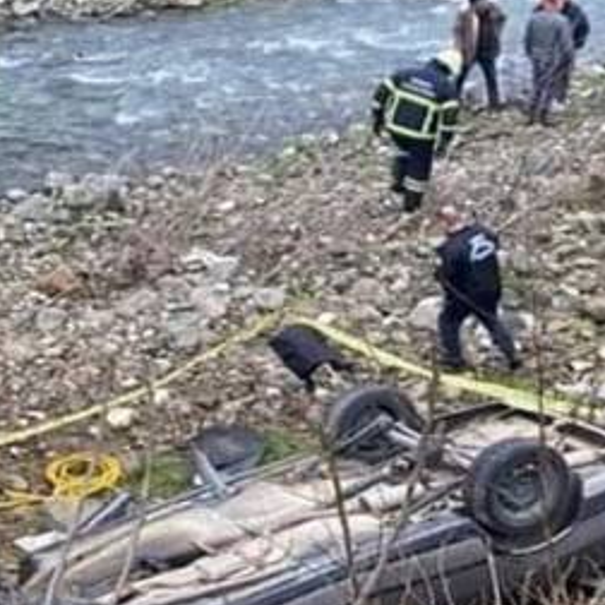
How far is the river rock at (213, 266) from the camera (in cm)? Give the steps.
Edges: (180, 256), (236, 271)
Real size ≈ 34.8 cm
Size in the image = √((236 − 180)² + (271 − 256)²) = 58 px
Focal length ≈ 1930 px
Depth = focal length × real size / size in the image = 1930 × 34.8 / 58 = 1158.0 cm
